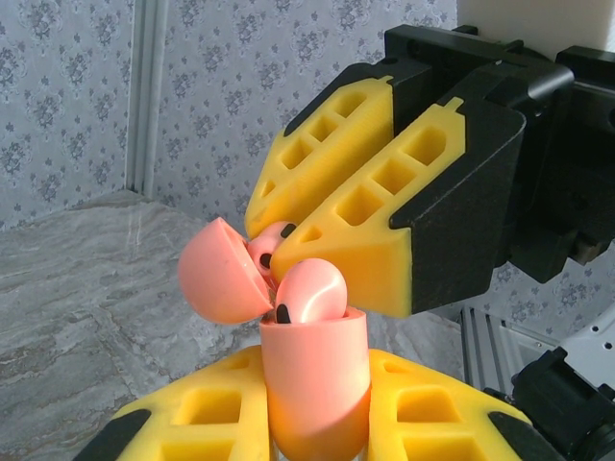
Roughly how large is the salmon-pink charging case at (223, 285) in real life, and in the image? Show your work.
Actual size: about 2.1 cm
Edges: (197, 234), (242, 322)
Size in pixels = sqrt((242 - 197)^2 + (322 - 234)^2) = 99 px
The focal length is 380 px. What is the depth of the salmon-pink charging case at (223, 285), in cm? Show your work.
Distance = focal length * actual size / size in pixels = 380 * 2.1 / 99 = 8.1 cm
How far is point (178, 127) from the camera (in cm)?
75.5
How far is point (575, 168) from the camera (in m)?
0.082
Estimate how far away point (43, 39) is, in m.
0.539
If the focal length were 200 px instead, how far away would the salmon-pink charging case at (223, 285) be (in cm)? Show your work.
Distance = focal length * actual size / size in pixels = 200 * 2.1 / 99 = 4.2 cm
